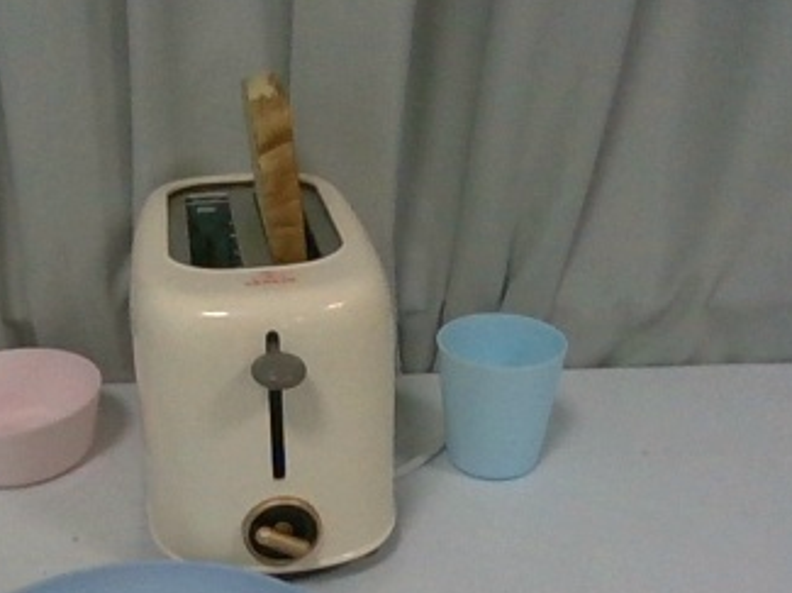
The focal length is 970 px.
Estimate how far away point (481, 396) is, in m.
0.57
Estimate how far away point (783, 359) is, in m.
0.73
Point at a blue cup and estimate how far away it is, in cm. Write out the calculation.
Location: (505, 396)
Endpoints: (502, 313), (502, 479)
Size in pixels = 479 - 313 = 166 px
Real size ≈ 10.5 cm
Depth = focal length * real size / size in pixels = 970 * 10.5 / 166 = 61.4 cm
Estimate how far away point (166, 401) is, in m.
0.47
